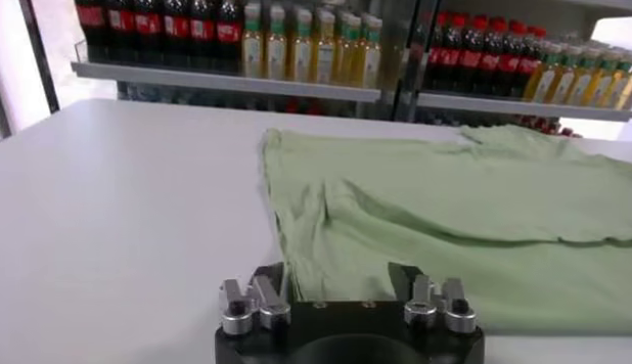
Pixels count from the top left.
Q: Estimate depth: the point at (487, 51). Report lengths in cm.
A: 107.2 cm
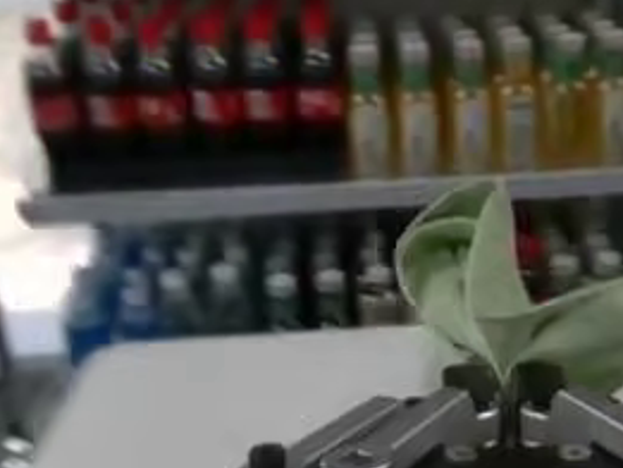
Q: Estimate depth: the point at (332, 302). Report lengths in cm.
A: 120.4 cm
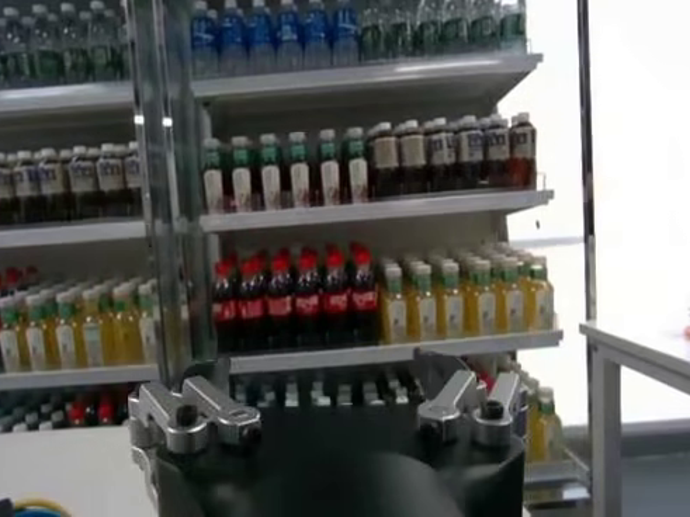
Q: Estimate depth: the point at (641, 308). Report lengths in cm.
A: 169.6 cm
